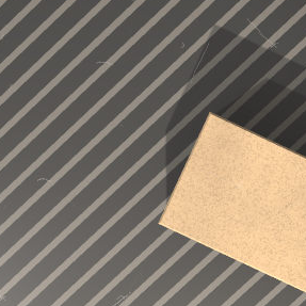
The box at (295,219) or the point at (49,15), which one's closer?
The box at (295,219)

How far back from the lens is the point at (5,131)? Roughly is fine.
288 mm

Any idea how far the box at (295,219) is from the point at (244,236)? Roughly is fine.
23 mm

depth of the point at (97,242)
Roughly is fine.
282 mm

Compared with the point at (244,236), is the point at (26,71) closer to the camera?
No

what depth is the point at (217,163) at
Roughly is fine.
242 mm

